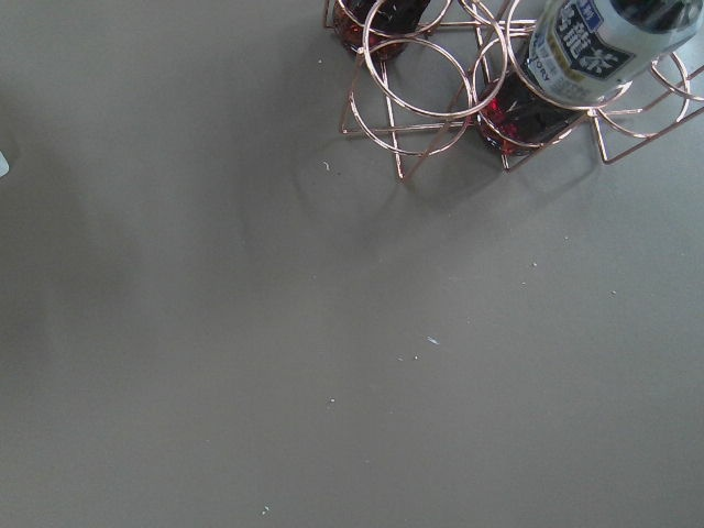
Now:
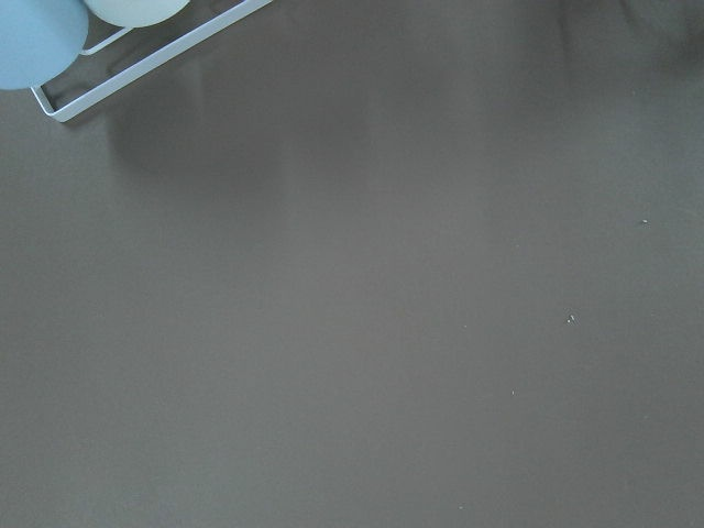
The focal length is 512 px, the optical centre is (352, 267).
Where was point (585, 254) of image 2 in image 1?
[275, 440]
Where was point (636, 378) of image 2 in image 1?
out of view
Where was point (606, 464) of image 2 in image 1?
out of view
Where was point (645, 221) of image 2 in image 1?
[331, 400]
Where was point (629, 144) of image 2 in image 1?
[312, 327]
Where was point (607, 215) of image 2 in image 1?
[295, 398]
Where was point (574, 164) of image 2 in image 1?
[260, 351]
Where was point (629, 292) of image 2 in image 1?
[320, 473]
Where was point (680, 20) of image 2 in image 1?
[353, 206]
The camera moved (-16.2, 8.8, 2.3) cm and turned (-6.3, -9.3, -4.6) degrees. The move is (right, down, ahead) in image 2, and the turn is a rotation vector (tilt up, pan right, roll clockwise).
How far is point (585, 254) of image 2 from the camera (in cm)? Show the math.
Same point in image 1: (275, 440)
Lens distortion: small
Corrected for the turn = (275, 440) rotated by (6.3, 9.3, 4.6) degrees = (349, 374)
Shift in x = 349 - 585 = -236 px
Pixels from centre = 349 - 352 = -3 px
Depth = (focal length × move right - pixels from centre × move ahead) / shift = (512 × (-16.2) - (-3) × 2.3) / (-236) = (-8294.4 - (-6.9)) / (-236) = -8287.5 / (-236) = 35.1 cm
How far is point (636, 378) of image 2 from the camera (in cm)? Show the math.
Same point in image 1: out of view, so can't triangulate
Depth ≈ 34.6 cm
